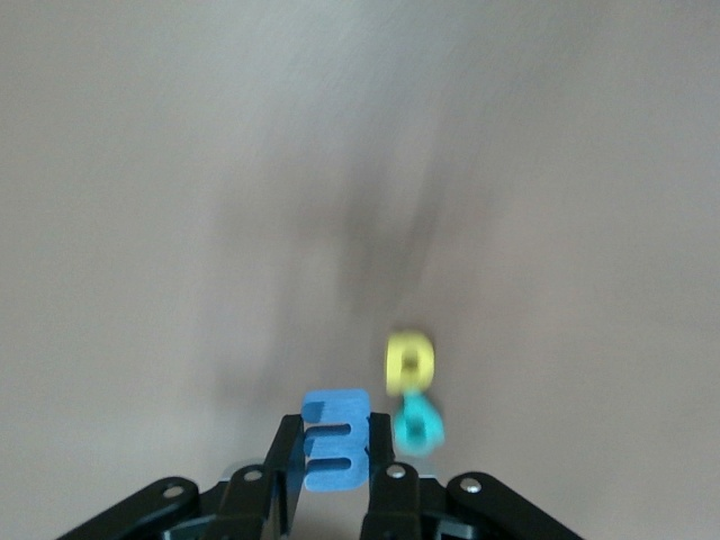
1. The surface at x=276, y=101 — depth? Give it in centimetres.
Roughly 19.4 centimetres.
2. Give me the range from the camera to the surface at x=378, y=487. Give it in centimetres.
11.1 centimetres.
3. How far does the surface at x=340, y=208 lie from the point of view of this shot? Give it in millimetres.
I'd say 209 millimetres.
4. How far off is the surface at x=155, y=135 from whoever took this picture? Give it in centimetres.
Depth: 19.3 centimetres.
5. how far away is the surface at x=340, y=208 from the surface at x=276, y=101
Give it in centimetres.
They're about 5.6 centimetres apart.
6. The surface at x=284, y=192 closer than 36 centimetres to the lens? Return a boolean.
true
